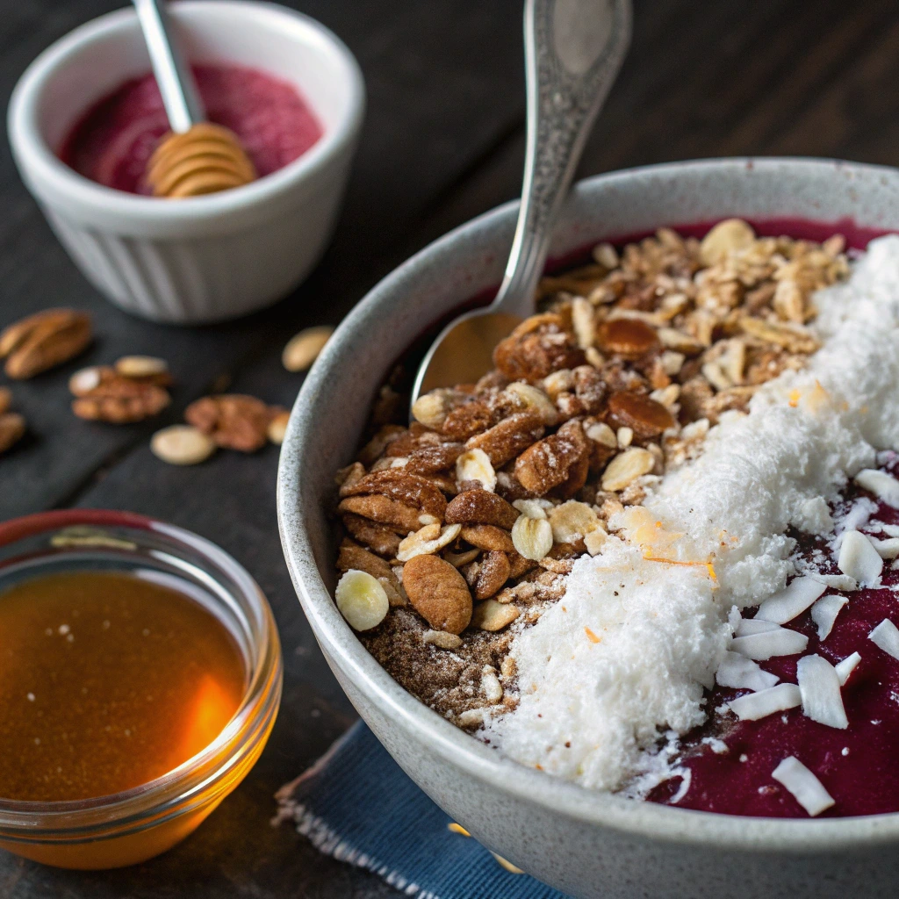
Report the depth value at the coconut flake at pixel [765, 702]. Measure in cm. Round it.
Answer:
38
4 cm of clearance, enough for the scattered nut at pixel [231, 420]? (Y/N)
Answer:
Y.
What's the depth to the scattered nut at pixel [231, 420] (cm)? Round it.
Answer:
52
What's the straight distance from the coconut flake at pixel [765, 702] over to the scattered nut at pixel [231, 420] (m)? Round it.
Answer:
0.21
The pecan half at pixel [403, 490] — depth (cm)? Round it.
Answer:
42
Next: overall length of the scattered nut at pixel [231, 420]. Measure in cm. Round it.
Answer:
3
